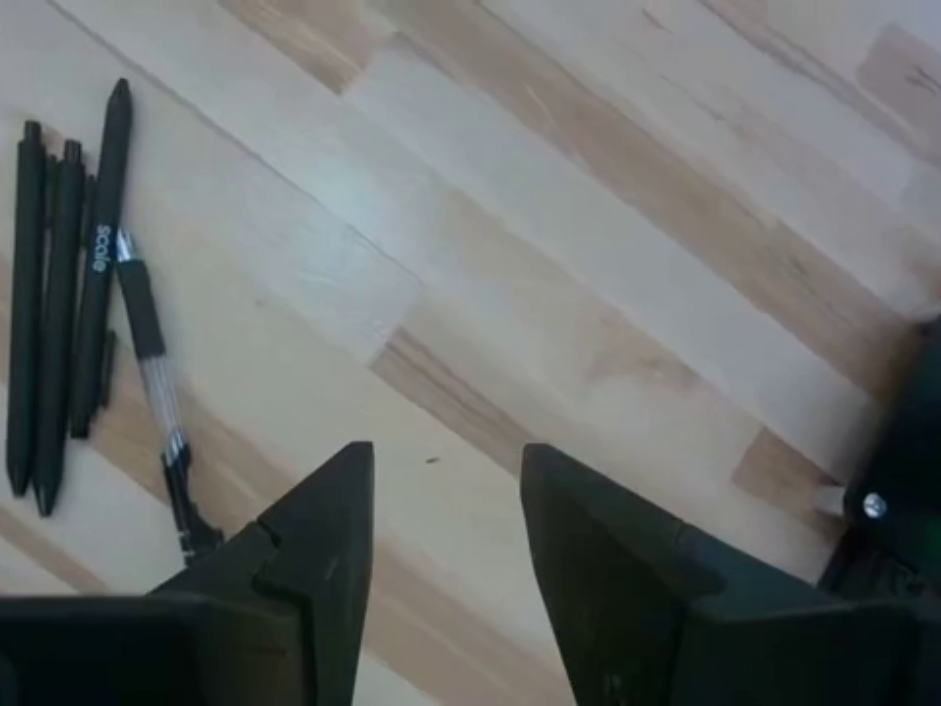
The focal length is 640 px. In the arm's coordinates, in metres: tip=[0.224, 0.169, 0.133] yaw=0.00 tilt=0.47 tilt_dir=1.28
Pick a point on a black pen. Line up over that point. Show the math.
Black pen: at (116, 140)
Where the gripper would land: (361, 434)
Gap right in the image ≈ -0.100 m
Gap up in the image ≈ 0.118 m
Image right, in the arm's axes = (cos(yaw), sin(yaw)) = (cos(0.00), sin(0.00)) = (1.000, 0.000)
Image up, in the arm's axes = (-sin(yaw), cos(yaw)) = (0.000, 1.000)
Move = gap right × image right + gap up × image up = -0.100 × (1.000, 0.000) + 0.118 × (0.000, 1.000) = (-0.100, 0.118) m
New position = tip + move = (0.224, 0.169) + (-0.100, 0.118) = (0.124, 0.287) m
Length of the move = √((-0.100)² + 0.118²) = 0.155 m
Lined up to begin with (within 0.02 m)? 0.155 ≥ 0.02, so no
